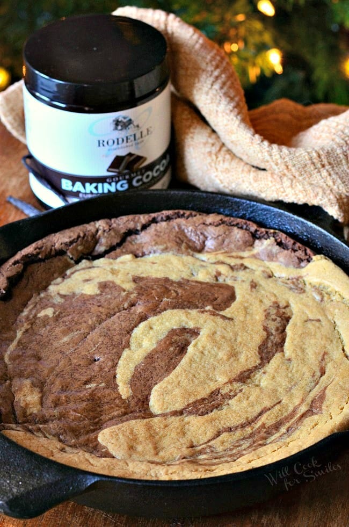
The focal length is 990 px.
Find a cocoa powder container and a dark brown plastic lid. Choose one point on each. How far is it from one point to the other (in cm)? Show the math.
Cocoa powder container: pixel (97, 108), depth ≈ 61.5 cm
Dark brown plastic lid: pixel (96, 63), depth ≈ 62.0 cm
Gap in the image plane ≈ 2.9 cm
Depth gap = 62.0 - 61.5 = 0.5 cm
Total distance = sqrt(gap in the image plane^2 + depth gap^2) = sqrt(2.9^2 + 0.5^2) = 2.9 cm
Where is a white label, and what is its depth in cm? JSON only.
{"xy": [101, 146], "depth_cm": 63.2}
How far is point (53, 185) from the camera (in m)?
0.659
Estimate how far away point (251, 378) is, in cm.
54.6
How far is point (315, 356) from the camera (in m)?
0.555
